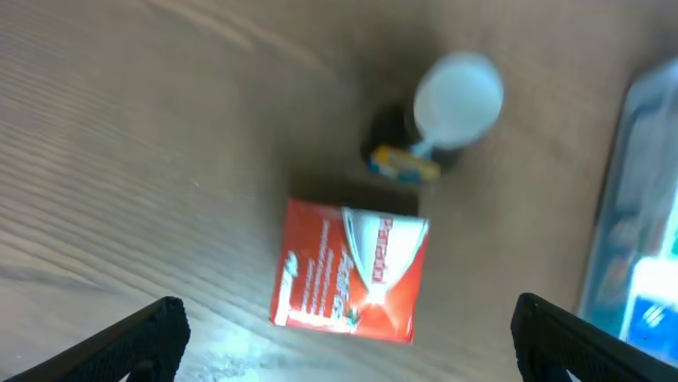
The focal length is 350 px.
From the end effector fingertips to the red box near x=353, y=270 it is 10 centimetres.
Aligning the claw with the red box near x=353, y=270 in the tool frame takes 1 centimetre right and 5 centimetres down.
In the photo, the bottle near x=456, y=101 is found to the right of the gripper.
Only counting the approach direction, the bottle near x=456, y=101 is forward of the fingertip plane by 6 centimetres.
